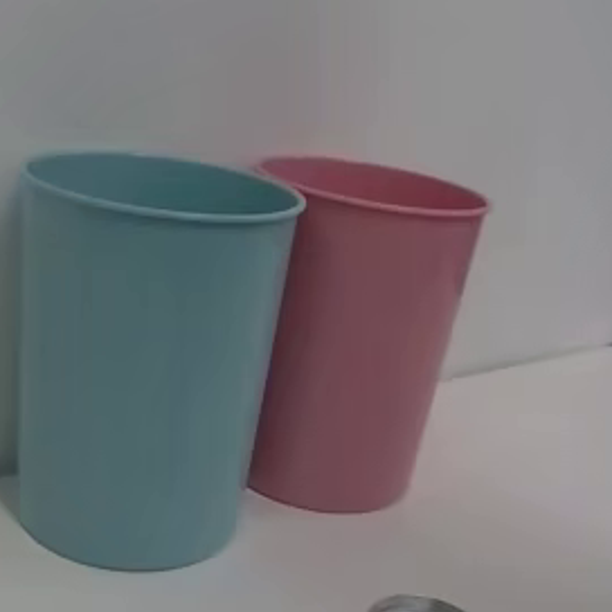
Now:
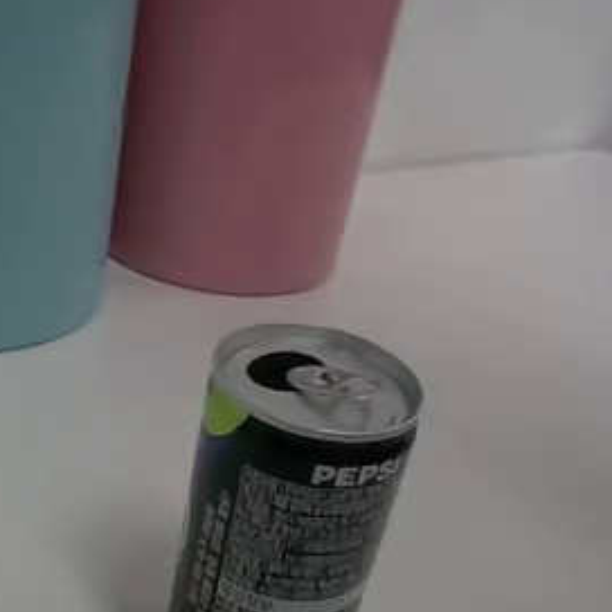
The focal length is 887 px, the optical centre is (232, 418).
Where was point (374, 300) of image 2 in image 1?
[443, 512]
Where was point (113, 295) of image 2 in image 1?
[249, 515]
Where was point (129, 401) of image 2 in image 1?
[270, 608]
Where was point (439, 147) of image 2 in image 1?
[489, 359]
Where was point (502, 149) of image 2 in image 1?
[543, 355]
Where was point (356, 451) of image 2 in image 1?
out of view
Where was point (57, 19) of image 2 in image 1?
[231, 354]
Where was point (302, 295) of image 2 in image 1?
[387, 510]
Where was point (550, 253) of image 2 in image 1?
[584, 460]
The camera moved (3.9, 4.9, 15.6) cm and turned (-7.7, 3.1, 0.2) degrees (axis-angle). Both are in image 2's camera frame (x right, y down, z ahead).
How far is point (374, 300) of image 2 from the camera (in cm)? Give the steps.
In image 1: (443, 512)
Lens distortion: small
Corrected for the turn = (443, 512) rotated by (7.7, -3.1, -0.2) degrees = (392, 391)
Parallax in y = 391 - 300 = 91 px
Pixels from centre = 391 - 418 = -27 px
Depth = (focal length * move down - pixels from centre * move ahead) / parallax = (887 * 4.9 - (-27) * 15.6) / 91 = (4346.3 - (-421.2)) / 91 = 4767.5 / 91 = 52.4 cm
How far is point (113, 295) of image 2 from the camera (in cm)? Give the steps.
In image 1: (249, 515)
Lens distortion: small
Corrected for the turn = (249, 515) rotated by (7.7, -3.1, -0.2) degrees = (201, 395)
Parallax in y = 395 - 295 = 100 px
Pixels from centre = 395 - 418 = -23 px
Depth = (focal length * move down - pixels from centre * move ahead) / parallax = (887 * 4.9 - (-23) * 15.6) / 100 = (4346.3 - (-358.8)) / 100 = 4705.1 / 100 = 47.1 cm
